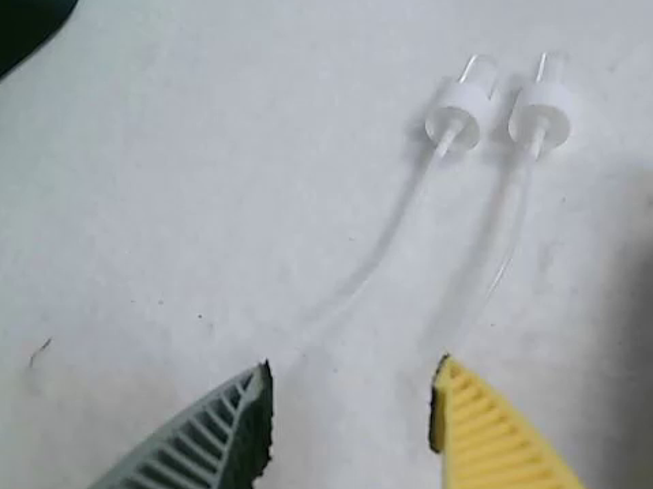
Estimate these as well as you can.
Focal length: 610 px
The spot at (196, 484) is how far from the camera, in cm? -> ~9.3 cm
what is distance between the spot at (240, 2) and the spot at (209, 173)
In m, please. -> ~0.136 m
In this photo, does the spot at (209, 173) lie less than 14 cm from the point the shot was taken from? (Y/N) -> N
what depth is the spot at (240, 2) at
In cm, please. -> ~36.4 cm
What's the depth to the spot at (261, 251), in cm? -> ~25.2 cm
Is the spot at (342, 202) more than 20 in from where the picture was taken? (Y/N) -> N
